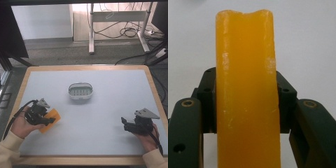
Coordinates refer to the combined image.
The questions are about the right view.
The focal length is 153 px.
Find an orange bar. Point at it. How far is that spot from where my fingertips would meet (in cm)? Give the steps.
Where the fingertips would meet: pixel (237, 77), depth: about 10.8 cm
Orange bar: pixel (245, 87), depth: about 8.0 cm
Forward = object depth - fingertip depth = 8.0 - 10.8 = -2.8 cm
Right of the fingertips: about 0.3 cm
Down from the fingertips: about 0.6 cm
Total distance = sqrt(forward^2 + right^2 + down^2) = sqrt((-2.8)^2 + 0.3^2 + 0.6^2) = 2.9 cm
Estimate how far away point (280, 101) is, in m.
0.081
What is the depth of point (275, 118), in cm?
7.9
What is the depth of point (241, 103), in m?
0.078
